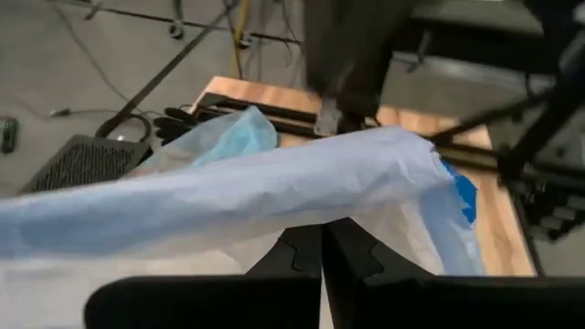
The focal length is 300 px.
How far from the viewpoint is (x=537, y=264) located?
53.2 centimetres

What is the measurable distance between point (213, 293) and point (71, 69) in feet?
8.694

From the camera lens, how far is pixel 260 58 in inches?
92.19

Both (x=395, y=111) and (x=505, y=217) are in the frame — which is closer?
(x=505, y=217)

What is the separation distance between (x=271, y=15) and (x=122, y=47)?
123.1 cm

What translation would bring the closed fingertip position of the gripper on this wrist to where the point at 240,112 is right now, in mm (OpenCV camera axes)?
(-111, -122, 446)

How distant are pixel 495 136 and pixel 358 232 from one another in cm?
84.0

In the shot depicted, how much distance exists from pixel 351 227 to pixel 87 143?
100.2cm

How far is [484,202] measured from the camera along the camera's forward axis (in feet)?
2.041

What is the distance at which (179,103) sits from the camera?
191.3 centimetres

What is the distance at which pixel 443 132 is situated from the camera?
0.661m

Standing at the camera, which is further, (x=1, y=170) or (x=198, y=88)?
(x=198, y=88)

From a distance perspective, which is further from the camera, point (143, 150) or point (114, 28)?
point (114, 28)

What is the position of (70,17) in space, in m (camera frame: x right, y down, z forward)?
(-1.947, -1.305, 2.545)

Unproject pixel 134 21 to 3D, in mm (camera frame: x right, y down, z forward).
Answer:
(-1422, -1301, 2605)

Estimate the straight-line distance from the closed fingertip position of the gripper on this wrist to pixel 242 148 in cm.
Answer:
38.0

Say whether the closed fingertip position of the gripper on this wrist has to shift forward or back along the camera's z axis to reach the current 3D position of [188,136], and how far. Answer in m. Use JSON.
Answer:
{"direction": "forward", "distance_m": 0.454}

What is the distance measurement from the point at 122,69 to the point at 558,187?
8.063 ft

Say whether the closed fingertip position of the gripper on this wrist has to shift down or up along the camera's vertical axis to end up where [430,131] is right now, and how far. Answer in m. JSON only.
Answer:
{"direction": "up", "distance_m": 0.112}

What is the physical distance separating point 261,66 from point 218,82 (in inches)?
60.88

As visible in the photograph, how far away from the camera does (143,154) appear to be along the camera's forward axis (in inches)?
33.26

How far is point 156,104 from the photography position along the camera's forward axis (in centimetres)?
188.9

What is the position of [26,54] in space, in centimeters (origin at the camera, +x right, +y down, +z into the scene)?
(-194.6, -82.5, 213.0)

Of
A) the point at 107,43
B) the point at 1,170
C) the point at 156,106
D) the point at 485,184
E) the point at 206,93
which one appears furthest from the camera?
the point at 107,43

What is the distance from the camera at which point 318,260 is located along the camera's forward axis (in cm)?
6.5

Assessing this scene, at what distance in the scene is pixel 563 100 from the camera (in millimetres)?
523

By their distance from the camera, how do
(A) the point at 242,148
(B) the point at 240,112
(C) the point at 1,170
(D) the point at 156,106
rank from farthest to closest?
(D) the point at 156,106, (C) the point at 1,170, (B) the point at 240,112, (A) the point at 242,148
